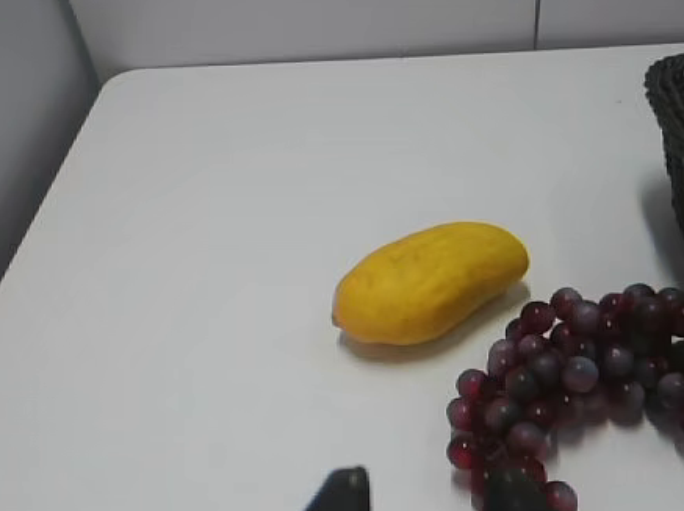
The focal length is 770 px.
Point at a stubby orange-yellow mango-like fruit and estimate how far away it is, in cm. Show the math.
Pixel: (428, 282)
Opposite edges: (346, 335), (505, 230)
Size in pixels = sqrt((505 - 346)**2 + (335 - 230)**2) = 191 px
True size ~ 11.3 cm
Distance = focal length * true size / size in pixels = 770 * 11.3 / 191 = 45.6 cm
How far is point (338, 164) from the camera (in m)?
0.580
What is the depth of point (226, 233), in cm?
52.3
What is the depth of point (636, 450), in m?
0.397
